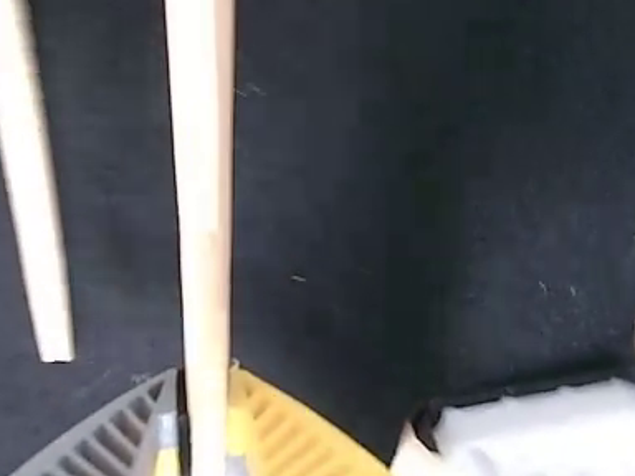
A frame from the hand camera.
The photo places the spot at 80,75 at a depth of 17 cm.
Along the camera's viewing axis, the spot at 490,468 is 20 cm out.
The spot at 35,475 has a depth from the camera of 9 cm.
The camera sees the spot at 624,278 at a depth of 20 cm.
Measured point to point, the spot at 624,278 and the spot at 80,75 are 14 cm apart.
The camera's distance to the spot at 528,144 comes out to 18 cm.
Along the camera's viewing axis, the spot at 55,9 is 16 cm out.
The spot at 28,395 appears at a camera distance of 20 cm.
